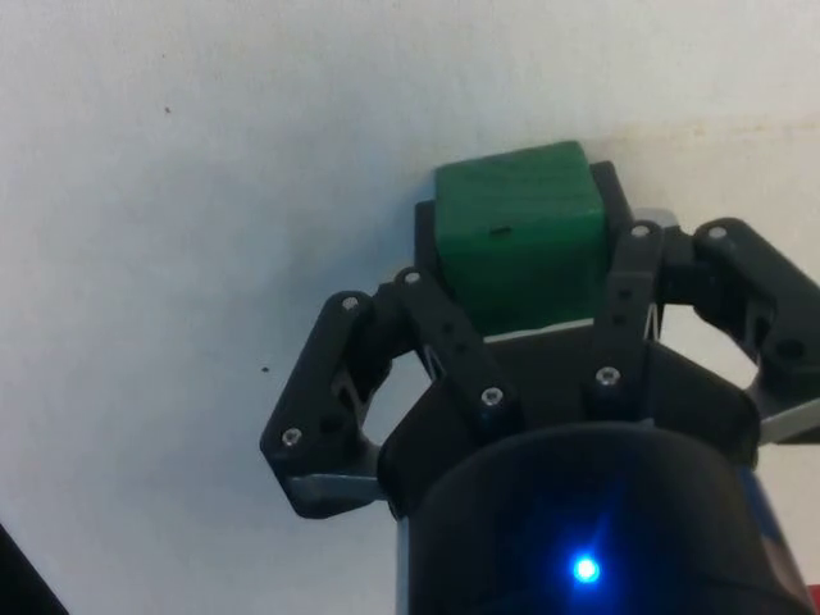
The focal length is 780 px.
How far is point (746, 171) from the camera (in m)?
0.262
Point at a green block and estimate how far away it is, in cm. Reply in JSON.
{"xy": [519, 242], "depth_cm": 21.9}
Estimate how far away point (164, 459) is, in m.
0.364
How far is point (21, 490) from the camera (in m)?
0.383
